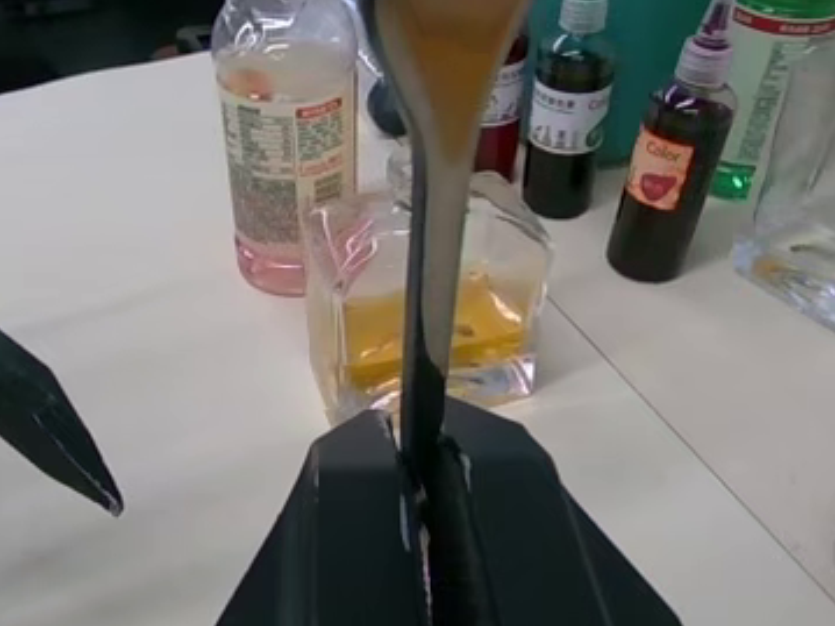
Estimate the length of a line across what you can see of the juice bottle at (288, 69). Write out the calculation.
True size ≈ 6.1 cm
Edges: (215, 69), (357, 69)
Size in the image = 357 − 215 = 142 px
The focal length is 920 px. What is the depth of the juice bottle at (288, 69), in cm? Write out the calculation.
Distance from the camera = focal length × true size ÷ size in the image = 920 × 6.1 ÷ 142 = 39.5 cm
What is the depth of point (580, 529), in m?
0.070
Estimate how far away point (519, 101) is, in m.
0.486
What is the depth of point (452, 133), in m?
0.072
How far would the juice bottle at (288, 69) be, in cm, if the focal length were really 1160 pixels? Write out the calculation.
Distance from the camera = focal length × true size ÷ size in the image = 1160 × 6.1 ÷ 142 = 49.8 cm
